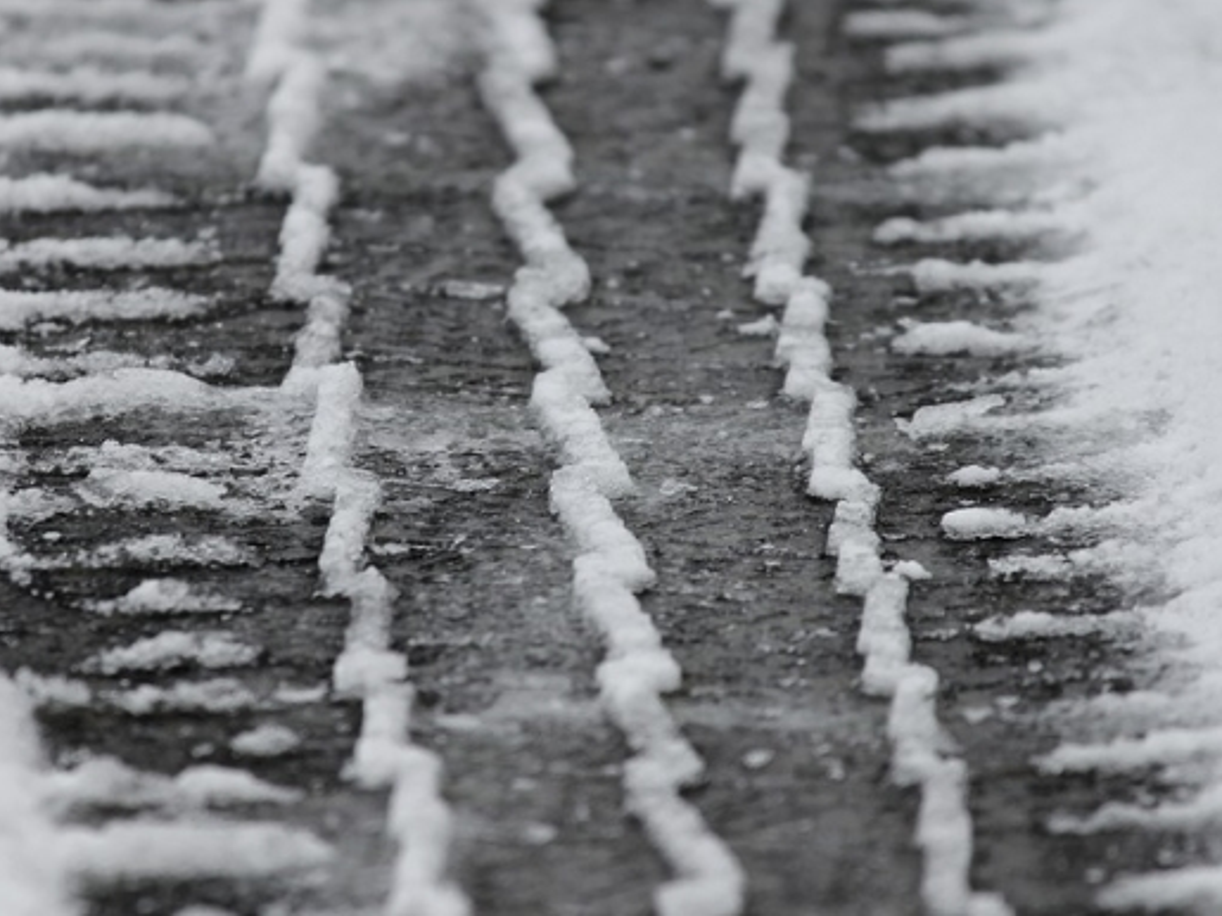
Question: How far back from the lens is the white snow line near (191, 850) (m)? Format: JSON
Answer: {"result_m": 0.593}

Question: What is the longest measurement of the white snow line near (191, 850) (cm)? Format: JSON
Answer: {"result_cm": 5.0}

